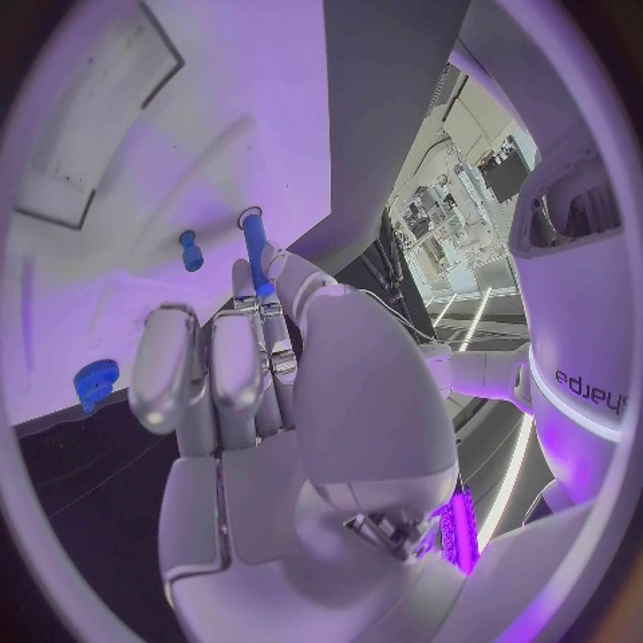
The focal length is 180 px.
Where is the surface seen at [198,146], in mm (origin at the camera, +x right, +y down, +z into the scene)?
(-58, -70, 64)

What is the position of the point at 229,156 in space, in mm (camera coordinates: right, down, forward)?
(-49, -76, 81)

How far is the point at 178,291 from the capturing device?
0.464 feet

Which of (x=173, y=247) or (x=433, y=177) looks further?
(x=433, y=177)

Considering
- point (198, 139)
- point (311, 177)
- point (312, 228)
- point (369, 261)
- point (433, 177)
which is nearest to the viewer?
point (198, 139)

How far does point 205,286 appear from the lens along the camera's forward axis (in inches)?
6.66

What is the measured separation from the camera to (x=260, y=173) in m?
0.107

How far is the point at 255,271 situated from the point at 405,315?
2.061ft

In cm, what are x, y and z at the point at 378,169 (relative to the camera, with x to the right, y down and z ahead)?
(8.3, -16.0, 20.0)

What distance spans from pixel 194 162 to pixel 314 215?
0.154m

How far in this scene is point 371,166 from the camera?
0.609ft

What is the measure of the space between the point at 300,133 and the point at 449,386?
1.588ft

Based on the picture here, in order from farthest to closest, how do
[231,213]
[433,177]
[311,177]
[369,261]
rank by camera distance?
[433,177]
[369,261]
[311,177]
[231,213]

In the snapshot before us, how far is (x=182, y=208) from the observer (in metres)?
0.084

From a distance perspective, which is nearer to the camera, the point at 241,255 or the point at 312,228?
the point at 241,255

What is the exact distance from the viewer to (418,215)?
2.891 meters

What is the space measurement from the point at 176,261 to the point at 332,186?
16.4 centimetres

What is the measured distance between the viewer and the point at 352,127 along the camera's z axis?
117mm

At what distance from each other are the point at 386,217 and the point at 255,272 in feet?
1.857

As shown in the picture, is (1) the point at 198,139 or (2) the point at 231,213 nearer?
(1) the point at 198,139

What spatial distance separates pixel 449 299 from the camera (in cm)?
359.9

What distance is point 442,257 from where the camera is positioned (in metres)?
2.904

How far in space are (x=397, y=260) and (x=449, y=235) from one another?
10.325ft
